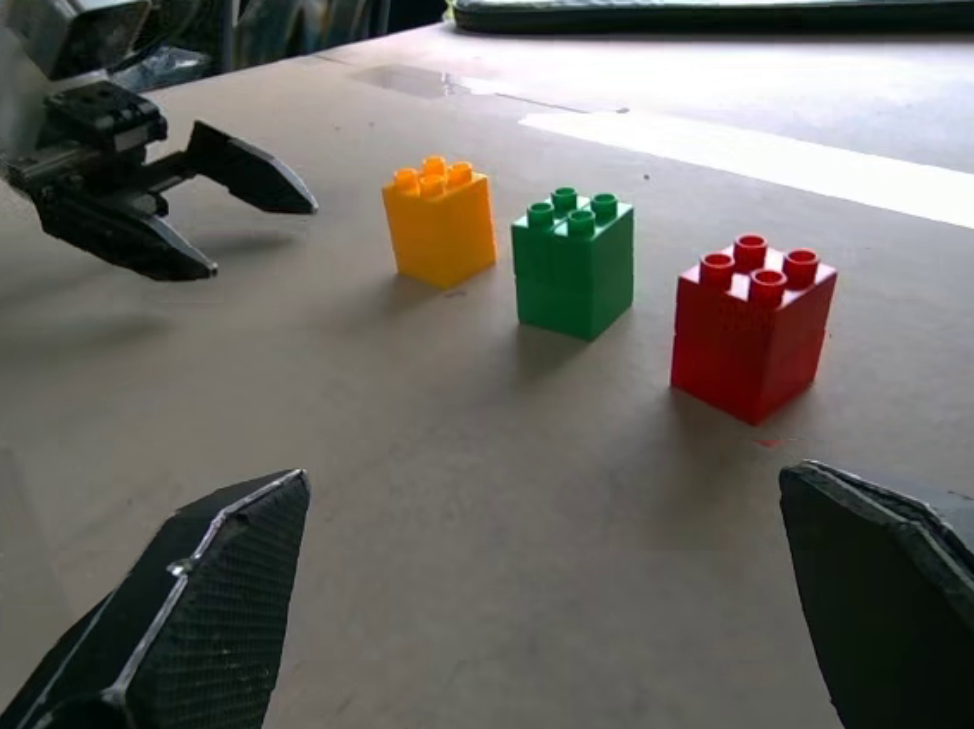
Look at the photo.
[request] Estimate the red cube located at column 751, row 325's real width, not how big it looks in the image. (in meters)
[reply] About 0.044 meters.
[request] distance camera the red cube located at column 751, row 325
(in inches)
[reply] About 7.1 inches.
